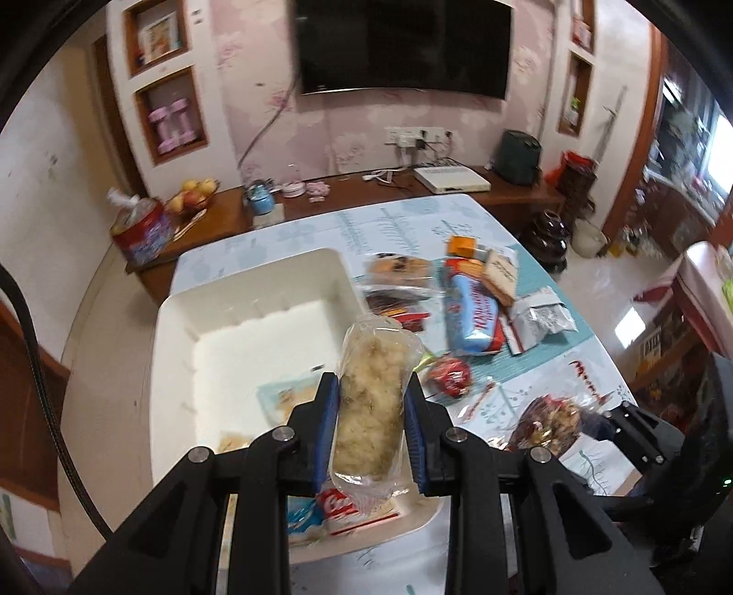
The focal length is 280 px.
depth to the spot at pixel (423, 249) (mm) = 473
the tan cracker pack near (501, 275) distance from lens (mm) = 372
distance from camera to the silver pouch near (540, 318) (mm) = 330
